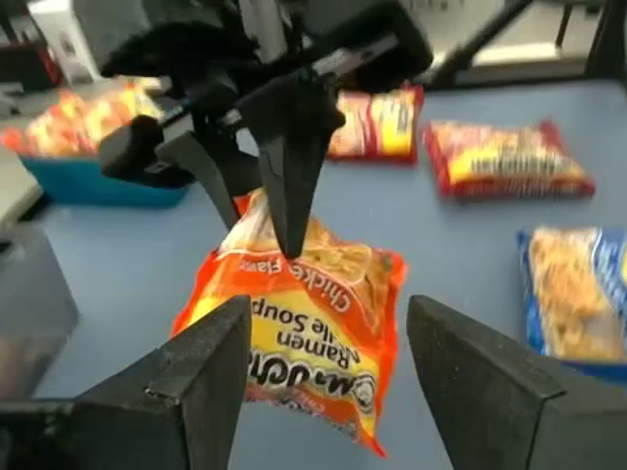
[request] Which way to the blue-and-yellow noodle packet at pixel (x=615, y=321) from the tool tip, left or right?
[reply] Right.
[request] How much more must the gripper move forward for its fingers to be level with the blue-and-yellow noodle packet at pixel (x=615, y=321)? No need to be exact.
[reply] Approx. 13 centimeters.
